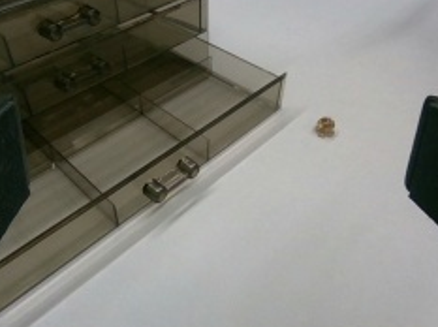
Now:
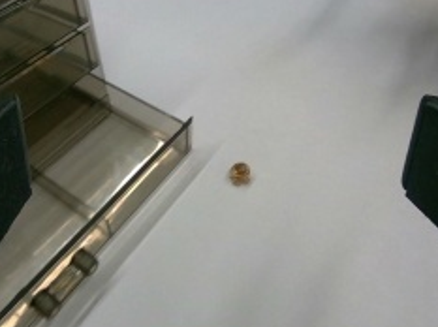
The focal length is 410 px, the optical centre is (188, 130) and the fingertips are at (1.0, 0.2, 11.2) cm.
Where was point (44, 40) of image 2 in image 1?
[158, 1]
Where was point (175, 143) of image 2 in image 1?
[268, 95]
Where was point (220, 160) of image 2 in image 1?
[307, 118]
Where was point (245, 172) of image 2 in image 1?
[330, 126]
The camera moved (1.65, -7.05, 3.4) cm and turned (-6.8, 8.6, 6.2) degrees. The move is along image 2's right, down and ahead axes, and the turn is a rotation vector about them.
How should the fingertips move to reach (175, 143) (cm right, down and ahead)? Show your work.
In image 1: (268, 95)
Lens distortion: small
Without the rotation = (268, 95) rotated by (6.8, -8.6, -6.2) degrees = (200, 41)
Disparity in y = 41 - 143 = -102 px
Pixels from centre = 41 - 130 = -89 px
Depth = (focal length * move down - pixels from centre * move ahead) / disparity = (410 * (-7.05) - (-89) * 3.4) / (-102) = (-2890.5 - (-302.6)) / (-102) = -2587.9 / (-102) = 25.4 cm
Right of the camera = (x - centre x) * depth / focal length = (175 - 188) * 25.4 / 410 = -0.8 cm
Down from the camera = (y - centre y) * depth / focal length = (143 - 130) * 25.4 / 410 = 0.8 cm
From the fingertips = (right, down, depth) - fingertips = (-0.8, 0.8, 25.4) - (1.0, 0.2, 11.2) = (-1.8, 0.6, 14.2) cm
Between the fingers? no
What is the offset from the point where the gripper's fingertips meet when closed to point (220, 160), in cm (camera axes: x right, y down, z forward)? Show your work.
In image 1: (307, 118)
Lens distortion: small
Without the rotation = (307, 118) rotated by (6.8, -8.6, -6.2) degrees = (239, 61)
Disparity in y = 61 - 160 = -99 px
Pixels from centre = 61 - 130 = -69 px
Depth = (focal length * move down - pixels from centre * move ahead) / disparity = (410 * (-7.05) - (-69) * 3.4) / (-99) = (-2890.5 - (-234.6)) / (-99) = -2655.9 / (-99) = 26.8 cm
Right of the camera = (x - centre x) * depth / focal length = (220 - 188) * 26.8 / 410 = 2.1 cm
Down from the camera = (y - centre y) * depth / focal length = (160 - 130) * 26.8 / 410 = 2.0 cm
From the fingertips = (right, down, depth) - fingertips = (2.1, 2.0, 26.8) - (1.0, 0.2, 11.2) = (1.1, 1.8, 15.6) cm
Between the fingers? no
